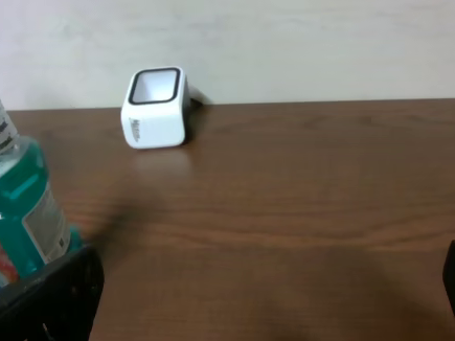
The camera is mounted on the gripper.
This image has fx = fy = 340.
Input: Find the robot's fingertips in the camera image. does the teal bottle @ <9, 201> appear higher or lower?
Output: higher
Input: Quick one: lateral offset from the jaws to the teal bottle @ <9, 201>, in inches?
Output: 7.6 in left
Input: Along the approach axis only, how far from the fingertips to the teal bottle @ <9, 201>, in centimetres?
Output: 14.0 cm
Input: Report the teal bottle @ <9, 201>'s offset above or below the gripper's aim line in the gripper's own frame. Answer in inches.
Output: 2.7 in down
